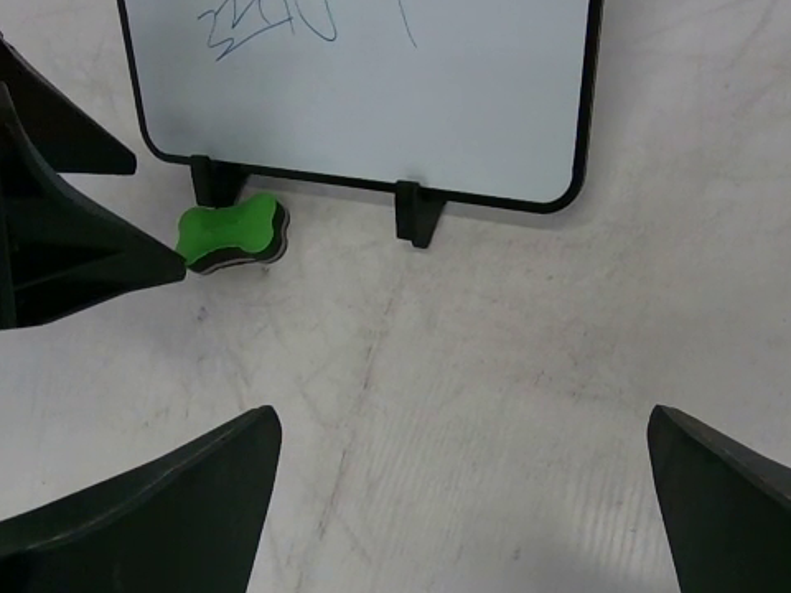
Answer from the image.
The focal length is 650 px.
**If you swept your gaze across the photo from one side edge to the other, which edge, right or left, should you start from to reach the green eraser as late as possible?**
right

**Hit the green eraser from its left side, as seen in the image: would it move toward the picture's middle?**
yes

